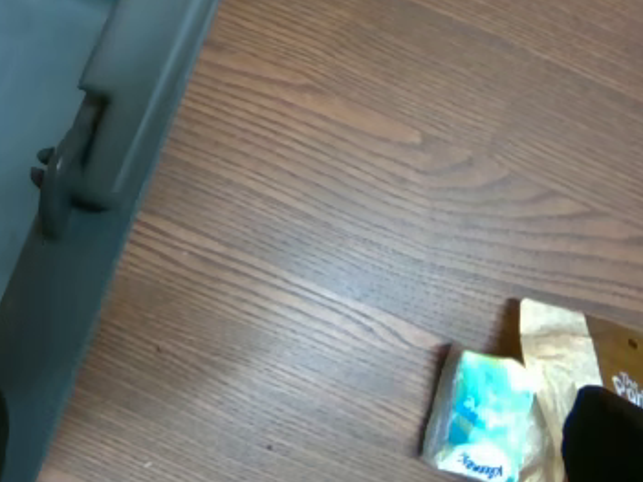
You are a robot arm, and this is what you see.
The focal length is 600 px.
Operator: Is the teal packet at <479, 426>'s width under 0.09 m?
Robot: yes
